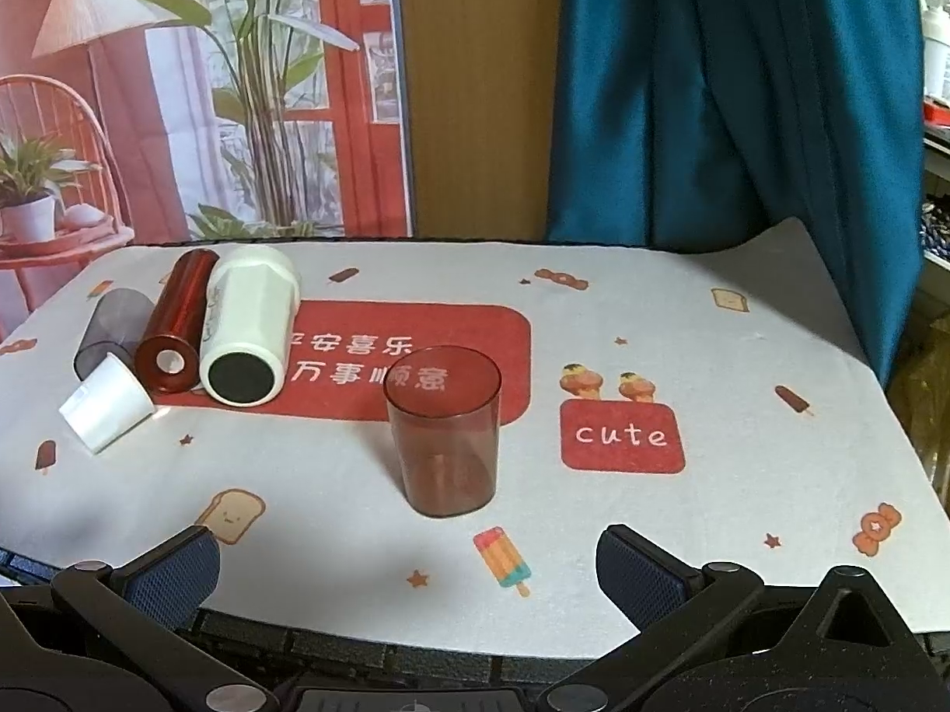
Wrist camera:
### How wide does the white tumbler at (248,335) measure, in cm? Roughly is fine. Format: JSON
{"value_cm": 7}

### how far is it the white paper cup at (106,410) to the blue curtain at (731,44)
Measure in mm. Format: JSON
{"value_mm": 627}

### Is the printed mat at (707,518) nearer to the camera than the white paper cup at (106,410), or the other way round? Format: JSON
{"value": "printed mat"}

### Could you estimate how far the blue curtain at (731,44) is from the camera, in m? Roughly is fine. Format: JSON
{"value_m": 0.40}

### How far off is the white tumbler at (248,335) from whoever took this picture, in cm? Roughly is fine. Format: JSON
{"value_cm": 43}

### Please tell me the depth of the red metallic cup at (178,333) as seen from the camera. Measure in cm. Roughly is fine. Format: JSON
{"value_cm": 47}

